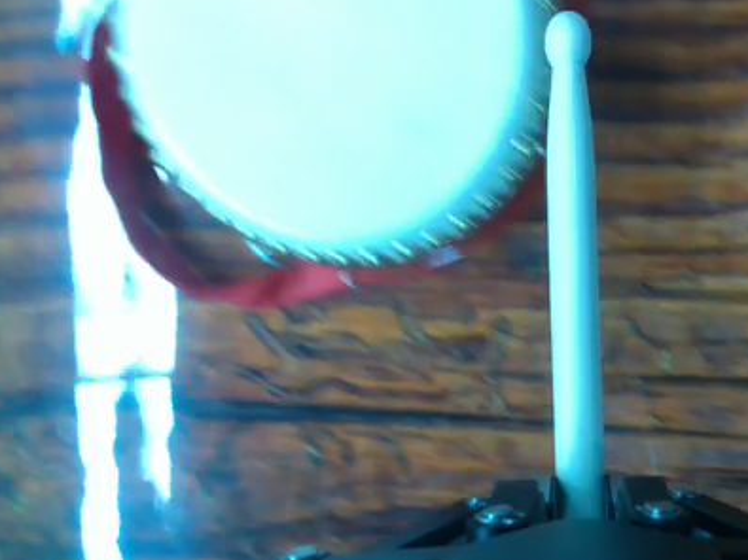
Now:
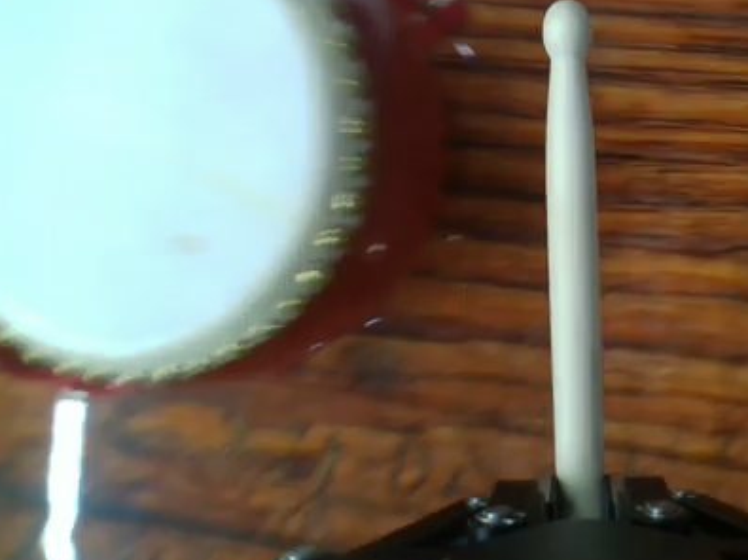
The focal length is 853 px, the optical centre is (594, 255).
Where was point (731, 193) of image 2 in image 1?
out of view
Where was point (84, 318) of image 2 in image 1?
[331, 211]
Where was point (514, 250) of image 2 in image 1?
[647, 130]
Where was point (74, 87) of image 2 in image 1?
[297, 0]
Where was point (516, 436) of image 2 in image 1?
[664, 298]
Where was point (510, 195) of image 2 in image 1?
[639, 80]
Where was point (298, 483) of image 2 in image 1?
[467, 366]
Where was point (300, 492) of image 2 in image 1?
[472, 372]
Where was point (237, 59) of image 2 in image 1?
out of view
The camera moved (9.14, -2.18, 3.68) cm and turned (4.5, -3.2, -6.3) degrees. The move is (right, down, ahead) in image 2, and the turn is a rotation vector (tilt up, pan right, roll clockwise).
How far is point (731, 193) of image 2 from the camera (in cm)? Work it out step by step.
Same point in image 1: out of view, so can't triangulate
Estimated depth ≈ 37.8 cm
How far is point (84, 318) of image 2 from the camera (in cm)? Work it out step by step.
Same point in image 1: (331, 211)
Lens distortion: small
With the camera's turn undone = (331, 211) rotated by (-4.5, 3.2, 6.3) degrees = (385, 253)
Shift in x = 385 - 84 = 301 px
Pixels from centre = 385 - 594 = -209 px
Depth = (focal length · move right - pixels from centre · move ahead) / shift = (853 · 9.14 - (-209) · 3.68) / 301 = (7796.42 - (-769.12)) / 301 = 8565.54 / 301 = 28.5 cm
